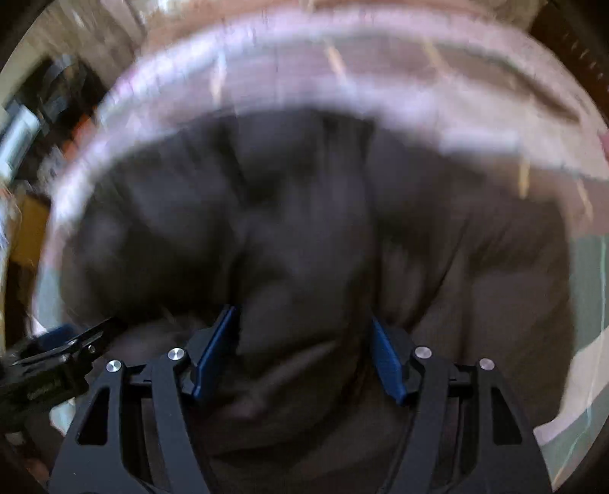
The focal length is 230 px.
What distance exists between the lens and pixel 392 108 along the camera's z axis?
0.772 ft

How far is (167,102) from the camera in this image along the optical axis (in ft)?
1.09

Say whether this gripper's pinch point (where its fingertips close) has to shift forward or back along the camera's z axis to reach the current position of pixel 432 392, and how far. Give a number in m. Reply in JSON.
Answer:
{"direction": "back", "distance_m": 0.077}

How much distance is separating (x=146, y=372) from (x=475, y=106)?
0.42 meters

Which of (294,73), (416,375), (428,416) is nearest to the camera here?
(428,416)

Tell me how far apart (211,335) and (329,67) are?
1.263ft

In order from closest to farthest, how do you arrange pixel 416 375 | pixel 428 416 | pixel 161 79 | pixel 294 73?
pixel 428 416 → pixel 416 375 → pixel 294 73 → pixel 161 79

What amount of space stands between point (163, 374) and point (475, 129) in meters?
0.36

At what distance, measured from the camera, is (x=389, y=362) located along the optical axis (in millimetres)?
77

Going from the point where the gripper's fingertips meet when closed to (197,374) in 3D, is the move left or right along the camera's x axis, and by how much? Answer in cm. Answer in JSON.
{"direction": "left", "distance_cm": 3.5}

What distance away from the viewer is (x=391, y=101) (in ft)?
0.79

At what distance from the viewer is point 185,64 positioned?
382mm

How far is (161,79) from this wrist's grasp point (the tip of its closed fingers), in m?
0.62

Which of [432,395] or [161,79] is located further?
[161,79]

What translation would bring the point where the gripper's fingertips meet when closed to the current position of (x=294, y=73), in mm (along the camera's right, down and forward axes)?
(-6, -315, 163)

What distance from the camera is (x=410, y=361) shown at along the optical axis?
2.76 inches

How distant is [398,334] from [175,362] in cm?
8.7

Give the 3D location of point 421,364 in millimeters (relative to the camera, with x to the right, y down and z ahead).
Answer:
(42, 39, 66)

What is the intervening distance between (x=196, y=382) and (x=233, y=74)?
442 mm

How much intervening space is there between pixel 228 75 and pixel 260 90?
99mm

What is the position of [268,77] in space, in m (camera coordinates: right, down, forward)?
(-0.047, -0.277, 0.299)

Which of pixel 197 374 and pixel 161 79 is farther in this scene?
pixel 161 79

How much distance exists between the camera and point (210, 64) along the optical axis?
34.9 cm

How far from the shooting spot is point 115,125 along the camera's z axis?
375mm

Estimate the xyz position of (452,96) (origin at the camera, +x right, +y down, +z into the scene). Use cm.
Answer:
(21.9, -21.8, 22.5)

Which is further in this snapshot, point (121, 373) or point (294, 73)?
point (294, 73)

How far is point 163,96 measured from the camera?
0.35 m
